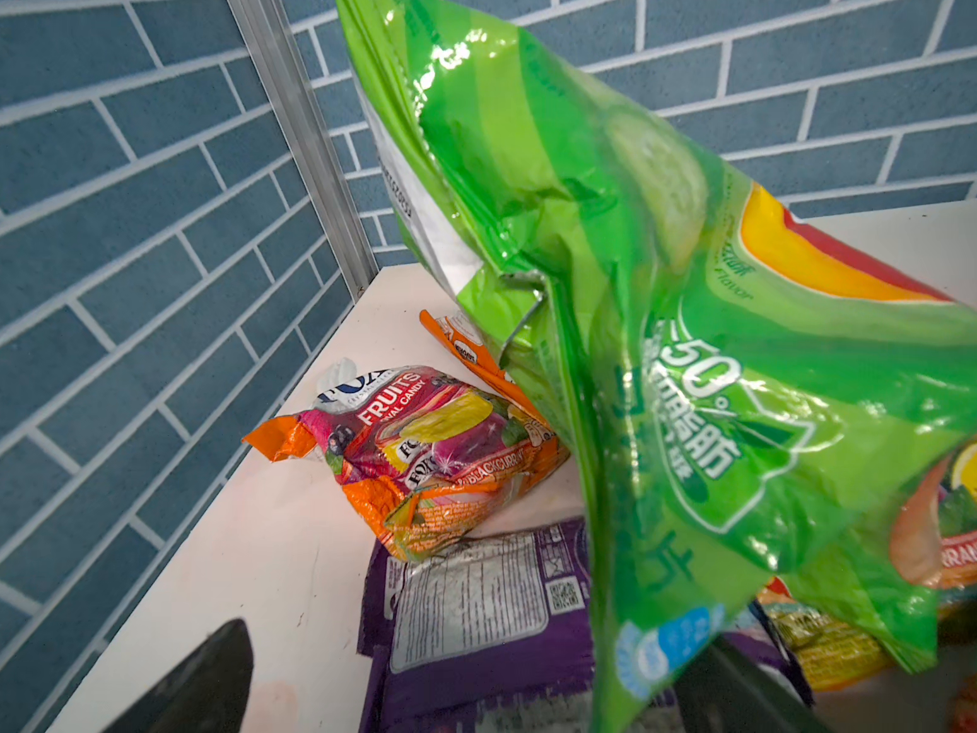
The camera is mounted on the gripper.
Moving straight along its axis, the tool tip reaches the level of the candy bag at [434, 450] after 105 millimetres.
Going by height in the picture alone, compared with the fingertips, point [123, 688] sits lower.
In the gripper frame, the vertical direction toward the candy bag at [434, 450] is down.
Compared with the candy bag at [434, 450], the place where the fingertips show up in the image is lower.
